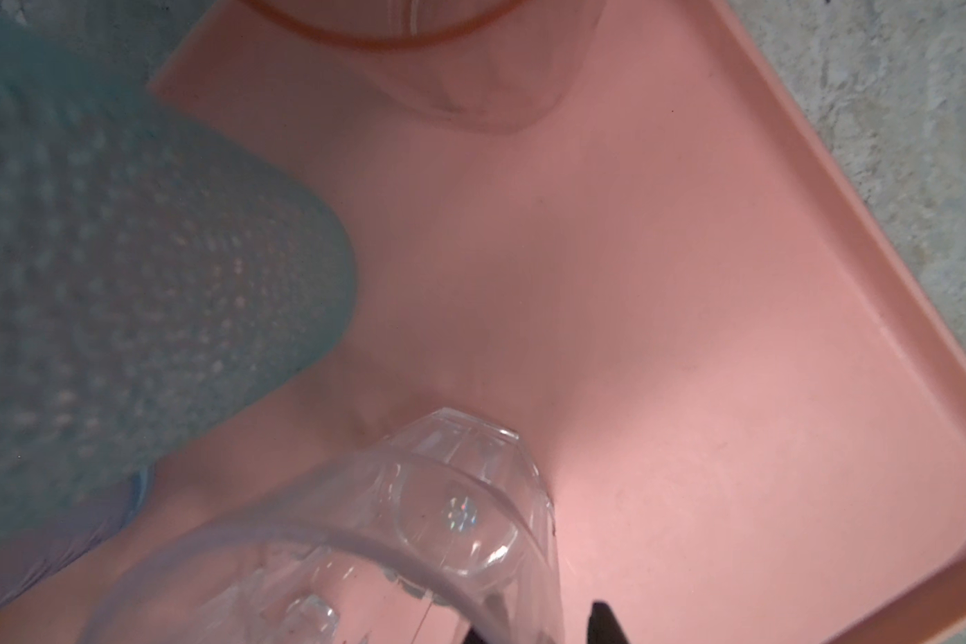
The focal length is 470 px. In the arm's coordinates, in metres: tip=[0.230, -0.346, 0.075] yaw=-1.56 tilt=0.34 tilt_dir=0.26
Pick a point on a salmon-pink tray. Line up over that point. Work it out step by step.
Salmon-pink tray: pixel (633, 278)
Where the gripper would land: (545, 617)
Error right in the image ≈ 0.023 m
Error up in the image ≈ 0.064 m
Image right, in the arm's axes = (cos(yaw), sin(yaw)) = (cos(-1.56), sin(-1.56)) = (0.011, -1.000)
Image up, in the arm's axes = (-sin(yaw), cos(yaw)) = (1.000, 0.011)
Move = error right × image right + error up × image up = 0.023 × (0.011, -1.000) + 0.064 × (1.000, 0.011) = (0.064, -0.022) m
New position = tip + move = (0.230, -0.346) + (0.064, -0.022) = (0.294, -0.368) m
Distance to move = √(0.064² + (-0.022)²) = 0.068 m
Lined up already (within 0.02 m)? 0.068 ≥ 0.02, so no
